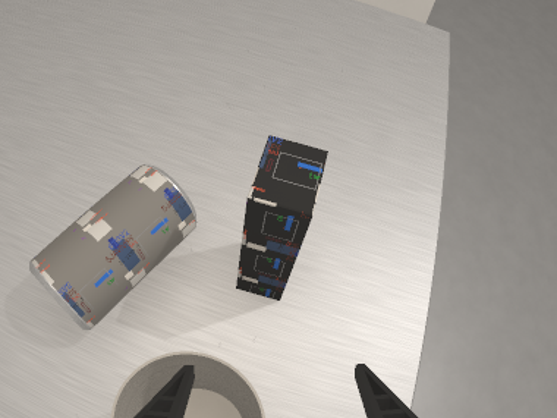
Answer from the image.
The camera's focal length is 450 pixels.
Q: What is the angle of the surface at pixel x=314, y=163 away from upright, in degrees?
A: 90
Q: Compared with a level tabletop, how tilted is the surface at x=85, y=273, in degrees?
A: 29
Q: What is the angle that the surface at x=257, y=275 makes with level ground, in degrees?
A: 90
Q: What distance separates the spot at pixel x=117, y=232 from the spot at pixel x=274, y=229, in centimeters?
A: 11.3
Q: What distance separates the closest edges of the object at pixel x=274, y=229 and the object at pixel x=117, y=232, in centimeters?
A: 4.2
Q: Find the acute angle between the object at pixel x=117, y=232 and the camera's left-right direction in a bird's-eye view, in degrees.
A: 52
